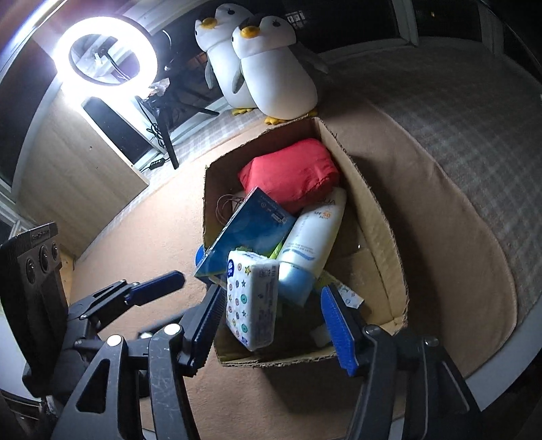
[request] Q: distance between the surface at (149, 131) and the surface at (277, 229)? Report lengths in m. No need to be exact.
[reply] about 0.47 meters
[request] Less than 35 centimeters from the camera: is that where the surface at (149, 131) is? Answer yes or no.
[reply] no
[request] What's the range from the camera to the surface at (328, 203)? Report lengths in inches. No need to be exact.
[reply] about 9 inches
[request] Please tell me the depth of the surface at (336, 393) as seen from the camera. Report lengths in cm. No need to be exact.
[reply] about 15 centimeters
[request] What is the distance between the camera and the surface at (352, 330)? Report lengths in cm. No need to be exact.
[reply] about 7 centimeters
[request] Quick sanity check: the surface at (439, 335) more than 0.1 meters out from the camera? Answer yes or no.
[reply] yes
